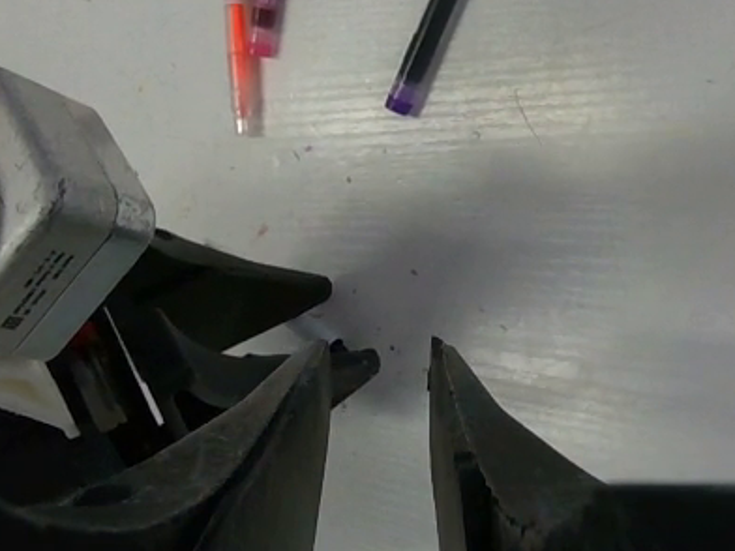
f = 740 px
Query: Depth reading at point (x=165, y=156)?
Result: 13.3 in or so.
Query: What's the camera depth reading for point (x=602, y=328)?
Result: Approximately 9.7 in.
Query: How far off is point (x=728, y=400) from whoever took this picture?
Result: It's 9.0 in away.
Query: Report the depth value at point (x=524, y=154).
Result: Roughly 9.9 in from the viewpoint.
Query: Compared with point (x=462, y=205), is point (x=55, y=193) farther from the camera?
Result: Nope.
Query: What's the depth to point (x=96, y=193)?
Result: 5.2 in from the camera.
